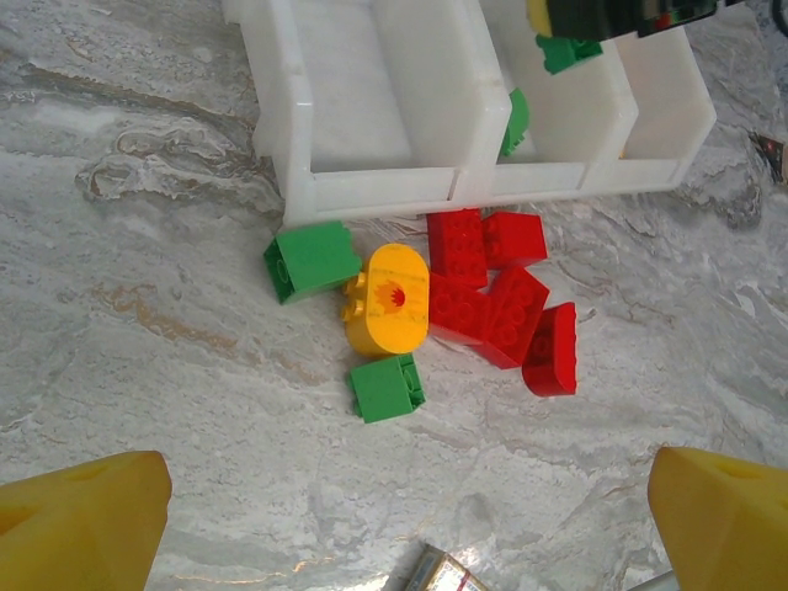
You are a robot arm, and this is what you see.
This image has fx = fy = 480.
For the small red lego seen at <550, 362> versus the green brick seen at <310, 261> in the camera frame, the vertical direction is down.
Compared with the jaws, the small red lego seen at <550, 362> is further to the right in the image.
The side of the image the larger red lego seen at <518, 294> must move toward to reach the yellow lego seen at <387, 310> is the left.
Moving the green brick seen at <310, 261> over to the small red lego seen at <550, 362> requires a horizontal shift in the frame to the right.
